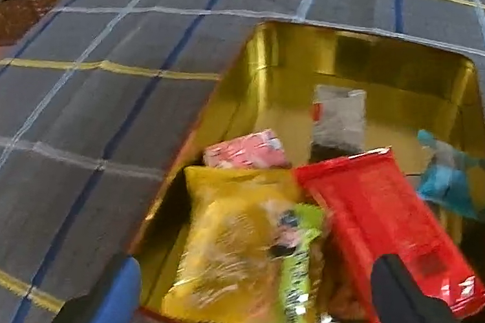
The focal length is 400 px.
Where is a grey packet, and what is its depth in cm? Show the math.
Position in the image: (340, 114)
Endpoints: (313, 123), (364, 126)
Size in pixels = √((364 - 313)² + (126 - 123)²) = 51 px
Real size ≈ 3.3 cm
Distance = focal length × real size / size in pixels = 400 × 3.3 / 51 = 25.9 cm
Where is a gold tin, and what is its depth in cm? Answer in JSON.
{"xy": [359, 52], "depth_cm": 29.6}
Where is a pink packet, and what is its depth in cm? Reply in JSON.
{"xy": [247, 152], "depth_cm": 24.6}
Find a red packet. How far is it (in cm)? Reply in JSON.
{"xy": [381, 207], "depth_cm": 18.7}
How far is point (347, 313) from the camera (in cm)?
17.7
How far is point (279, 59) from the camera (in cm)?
32.4
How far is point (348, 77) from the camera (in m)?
0.319
